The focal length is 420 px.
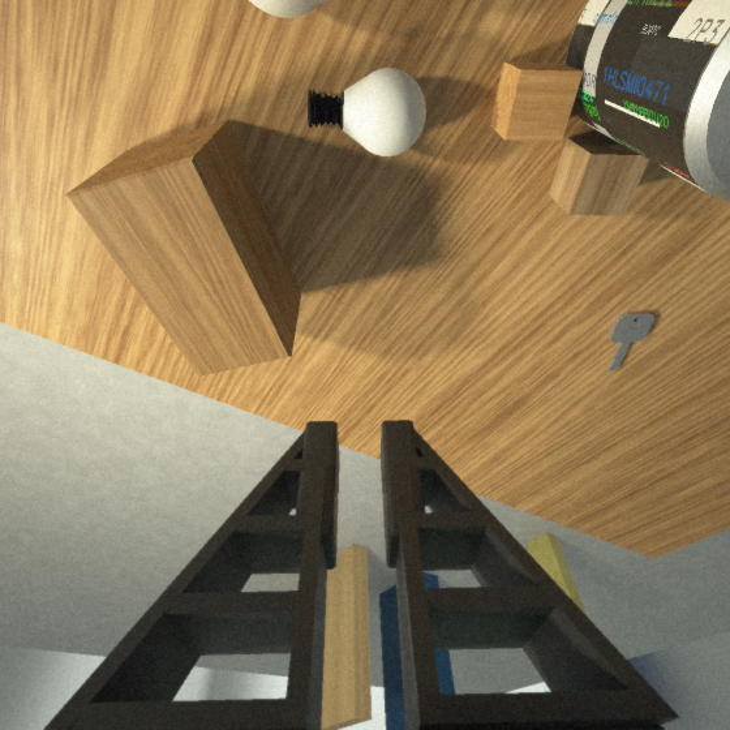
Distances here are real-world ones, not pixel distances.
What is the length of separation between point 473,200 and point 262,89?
0.433ft

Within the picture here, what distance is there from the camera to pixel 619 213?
23.0cm

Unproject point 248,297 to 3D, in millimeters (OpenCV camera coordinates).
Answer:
(-60, -35, 215)

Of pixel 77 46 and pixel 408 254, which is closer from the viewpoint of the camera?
pixel 77 46

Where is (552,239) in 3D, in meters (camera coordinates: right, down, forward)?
(0.122, -0.082, 0.272)

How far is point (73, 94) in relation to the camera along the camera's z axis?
0.21 meters

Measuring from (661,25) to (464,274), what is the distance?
15.8 centimetres

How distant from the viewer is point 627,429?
0.41 meters

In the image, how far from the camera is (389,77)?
7.39 inches

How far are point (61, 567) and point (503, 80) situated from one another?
2912mm

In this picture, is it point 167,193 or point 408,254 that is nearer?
point 167,193

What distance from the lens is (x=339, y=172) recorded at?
24.1 centimetres

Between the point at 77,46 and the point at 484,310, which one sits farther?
the point at 484,310

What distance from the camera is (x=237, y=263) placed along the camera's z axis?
7.97 inches

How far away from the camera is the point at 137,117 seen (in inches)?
8.65

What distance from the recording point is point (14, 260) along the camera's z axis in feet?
0.89

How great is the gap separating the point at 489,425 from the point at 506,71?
286 mm
